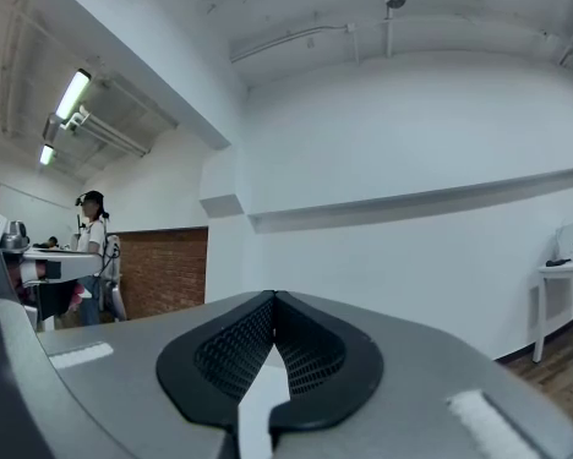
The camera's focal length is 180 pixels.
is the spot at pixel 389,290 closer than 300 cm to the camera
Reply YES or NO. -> YES
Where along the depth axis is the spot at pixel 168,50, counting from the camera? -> around 73.3 cm
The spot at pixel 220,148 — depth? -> around 152.8 cm
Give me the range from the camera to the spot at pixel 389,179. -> around 116.5 cm
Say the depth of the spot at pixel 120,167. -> around 269.6 cm
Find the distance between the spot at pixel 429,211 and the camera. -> around 116.3 cm
